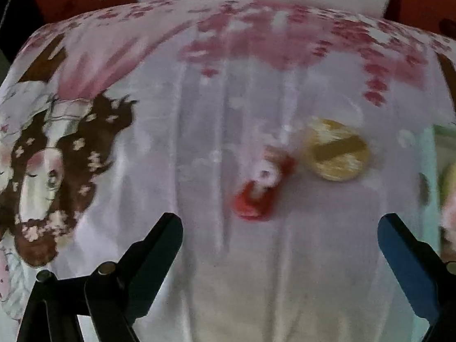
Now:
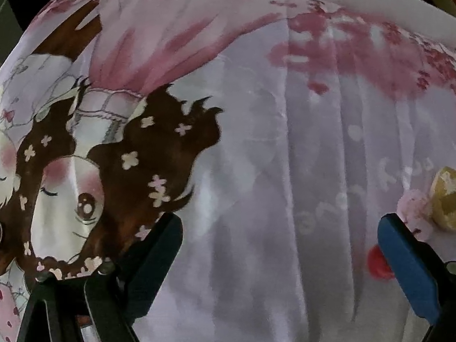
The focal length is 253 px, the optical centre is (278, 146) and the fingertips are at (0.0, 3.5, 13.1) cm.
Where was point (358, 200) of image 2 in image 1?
[231, 154]
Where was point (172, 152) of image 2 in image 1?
[103, 134]
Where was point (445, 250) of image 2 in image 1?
[329, 199]
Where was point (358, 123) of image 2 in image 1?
[241, 94]
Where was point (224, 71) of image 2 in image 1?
[142, 73]
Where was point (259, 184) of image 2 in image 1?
[153, 148]
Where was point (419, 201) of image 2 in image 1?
[271, 146]
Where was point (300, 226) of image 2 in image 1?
[179, 175]
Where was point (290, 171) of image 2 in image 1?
[177, 137]
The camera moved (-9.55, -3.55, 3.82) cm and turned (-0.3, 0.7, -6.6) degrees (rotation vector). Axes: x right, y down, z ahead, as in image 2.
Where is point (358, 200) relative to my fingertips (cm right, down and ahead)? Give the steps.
Match in image 1: (231, 154)
Lens distortion: small
With the camera's turn undone = (231, 154) rotated by (0.3, -0.7, 6.6) degrees = (227, 147)
Disparity in x = 227 - 358 = -131 px
Pixels from centre = 227 - 278 = -51 px
Depth = (focal length × move right - pixels from centre × move ahead) / disparity = (253 × (-9.55) - (-51) × 3.82) / (-131) = (-2416.15 - (-194.82)) / (-131) = -2221.33 / (-131) = 17.0 cm
Right of the camera ≈ 5.6 cm
Down from the camera ≈ 3.8 cm
Offset = (right, down, depth) - fingertips = (5.6, 3.8, 17.0) - (0.0, 3.5, 13.1) = (5.6, 0.3, 3.9) cm
Between the fingers? no
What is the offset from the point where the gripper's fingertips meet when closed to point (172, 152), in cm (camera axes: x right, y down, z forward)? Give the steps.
Match in image 1: (103, 134)
Lens distortion: too large to triangulate
Depth by eye ≈ 15.8 cm
Right of the camera ≈ -7.0 cm
Down from the camera ≈ 0.4 cm
Offset = (right, down, depth) - fingertips = (-7.0, 0.4, 15.8) - (0.0, 3.5, 13.1) = (-7.0, -3.1, 2.7) cm
Between the fingers? no
